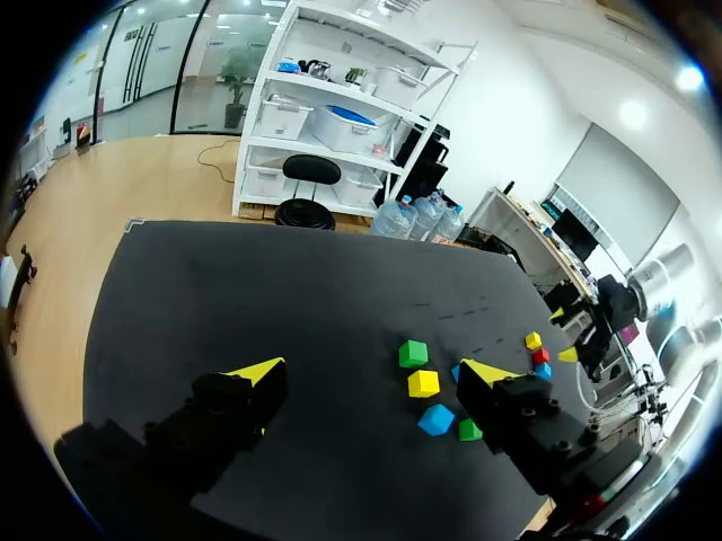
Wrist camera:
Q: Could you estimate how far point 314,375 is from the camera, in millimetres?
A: 257 millimetres
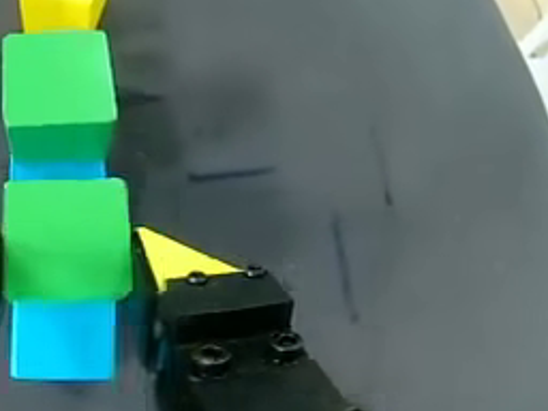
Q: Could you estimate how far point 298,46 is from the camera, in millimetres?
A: 216 millimetres
